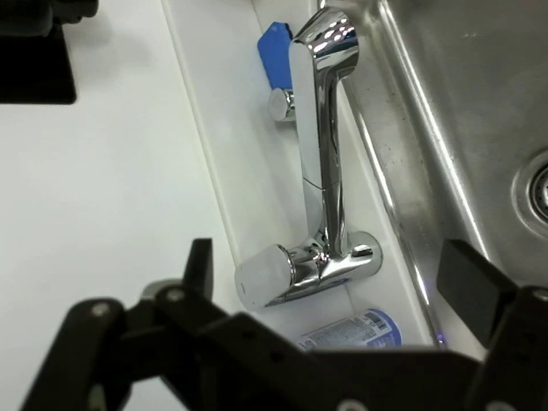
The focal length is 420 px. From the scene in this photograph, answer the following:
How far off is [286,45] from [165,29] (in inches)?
6.86

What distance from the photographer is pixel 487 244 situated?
0.570 metres

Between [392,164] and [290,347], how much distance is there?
0.505 metres

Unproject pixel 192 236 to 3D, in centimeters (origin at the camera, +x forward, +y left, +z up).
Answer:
(48.8, 9.7, -3.6)

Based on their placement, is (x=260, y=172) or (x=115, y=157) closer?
(x=115, y=157)

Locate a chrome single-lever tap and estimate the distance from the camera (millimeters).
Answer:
(325,170), 403 millimeters

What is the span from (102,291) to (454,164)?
47.3 cm

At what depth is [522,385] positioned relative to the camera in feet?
0.263

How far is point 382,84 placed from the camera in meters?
0.617

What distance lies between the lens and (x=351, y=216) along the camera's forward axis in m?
0.563

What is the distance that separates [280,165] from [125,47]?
255 mm

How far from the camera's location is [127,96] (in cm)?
49.7

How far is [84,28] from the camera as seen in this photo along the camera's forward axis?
1.642 feet

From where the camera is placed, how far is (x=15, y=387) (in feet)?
1.118

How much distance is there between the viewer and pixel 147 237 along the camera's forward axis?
0.452m

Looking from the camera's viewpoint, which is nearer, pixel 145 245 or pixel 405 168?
pixel 145 245

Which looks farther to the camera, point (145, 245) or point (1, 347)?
point (145, 245)

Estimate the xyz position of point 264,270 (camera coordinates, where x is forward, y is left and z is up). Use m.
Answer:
(0.393, 0.009, -0.061)
